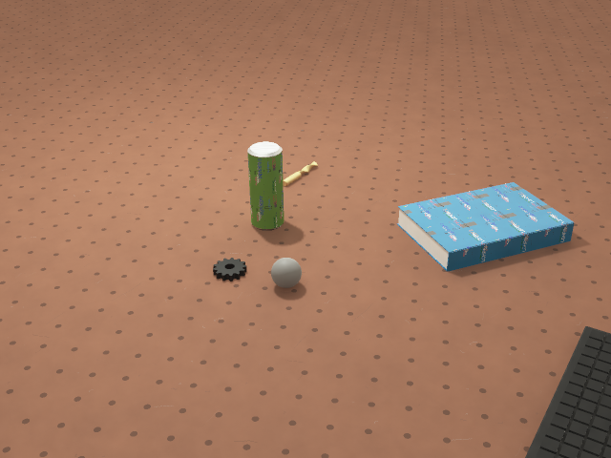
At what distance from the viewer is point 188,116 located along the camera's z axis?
1593 mm

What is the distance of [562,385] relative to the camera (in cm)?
82.0

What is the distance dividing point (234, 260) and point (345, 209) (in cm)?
24.4

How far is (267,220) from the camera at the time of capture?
45.01 inches

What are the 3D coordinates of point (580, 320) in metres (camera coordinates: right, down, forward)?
(0.360, 0.119, 0.947)

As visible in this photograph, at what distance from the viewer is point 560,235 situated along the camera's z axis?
1.107 m

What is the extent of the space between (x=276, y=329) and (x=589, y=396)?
0.380m

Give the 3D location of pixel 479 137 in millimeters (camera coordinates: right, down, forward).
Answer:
(356, -186, 1479)

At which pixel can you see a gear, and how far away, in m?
(229,269), 1.041 m

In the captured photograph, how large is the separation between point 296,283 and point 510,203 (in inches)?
15.41

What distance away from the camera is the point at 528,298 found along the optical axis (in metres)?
0.991

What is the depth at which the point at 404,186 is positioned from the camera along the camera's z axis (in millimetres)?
1289

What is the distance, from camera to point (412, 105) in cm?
164.5

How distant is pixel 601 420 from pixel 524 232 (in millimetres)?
370

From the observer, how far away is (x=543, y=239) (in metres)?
1.097

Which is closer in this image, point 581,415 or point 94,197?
point 581,415

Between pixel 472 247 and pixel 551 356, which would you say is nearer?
pixel 551 356

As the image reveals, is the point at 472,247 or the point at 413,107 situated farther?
the point at 413,107
